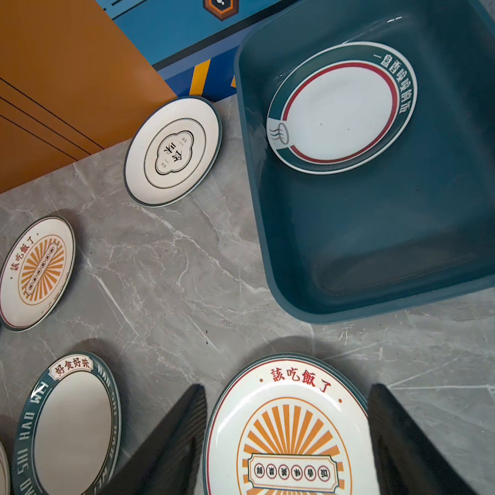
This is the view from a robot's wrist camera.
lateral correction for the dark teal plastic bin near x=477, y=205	Right.
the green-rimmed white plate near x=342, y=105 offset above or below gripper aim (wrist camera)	Up 7.5 cm.
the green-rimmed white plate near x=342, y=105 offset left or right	Right 6.7 cm.
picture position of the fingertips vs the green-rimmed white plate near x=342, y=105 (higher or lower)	Lower.
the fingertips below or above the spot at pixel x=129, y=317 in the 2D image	Below.
